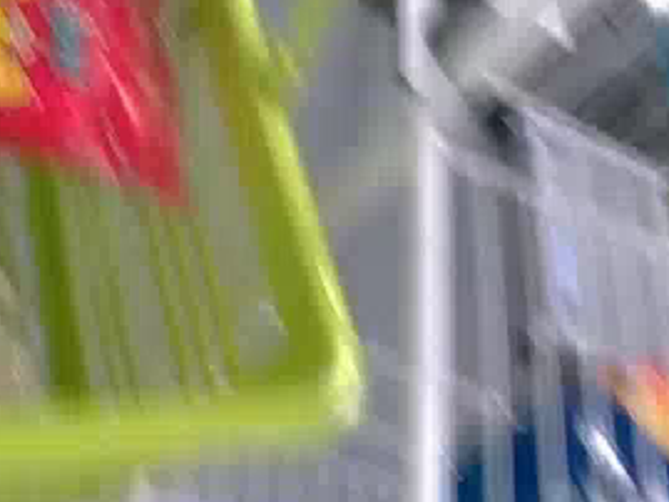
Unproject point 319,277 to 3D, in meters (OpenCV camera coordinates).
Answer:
(-0.005, 0.009, 0.322)

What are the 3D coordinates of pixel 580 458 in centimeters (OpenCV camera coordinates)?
(10.5, 9.0, 43.0)

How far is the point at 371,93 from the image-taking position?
78.25 inches

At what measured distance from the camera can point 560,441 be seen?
43.7cm

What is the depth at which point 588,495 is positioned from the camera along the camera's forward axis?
1.383 feet

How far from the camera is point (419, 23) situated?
218.8cm

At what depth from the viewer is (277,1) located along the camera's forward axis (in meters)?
1.964

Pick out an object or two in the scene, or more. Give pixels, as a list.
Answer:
- basket (262, 182)

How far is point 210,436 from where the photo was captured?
0.283m

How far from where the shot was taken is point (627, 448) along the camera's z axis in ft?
1.401

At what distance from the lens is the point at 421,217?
14.61 inches

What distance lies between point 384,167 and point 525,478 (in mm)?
154
